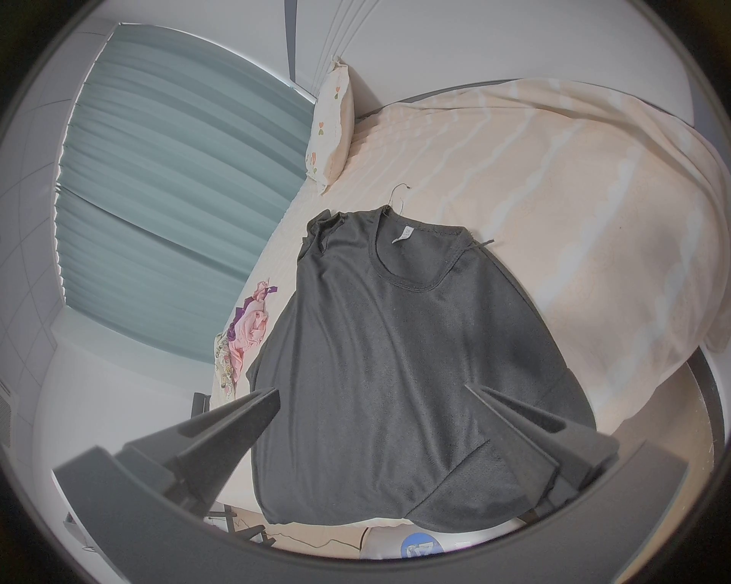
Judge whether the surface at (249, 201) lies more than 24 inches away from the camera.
Yes
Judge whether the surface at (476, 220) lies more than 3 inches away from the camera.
Yes
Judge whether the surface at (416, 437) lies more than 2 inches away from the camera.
Yes
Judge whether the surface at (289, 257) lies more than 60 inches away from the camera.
No
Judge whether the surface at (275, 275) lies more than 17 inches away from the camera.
Yes
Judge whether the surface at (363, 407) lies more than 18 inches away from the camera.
No
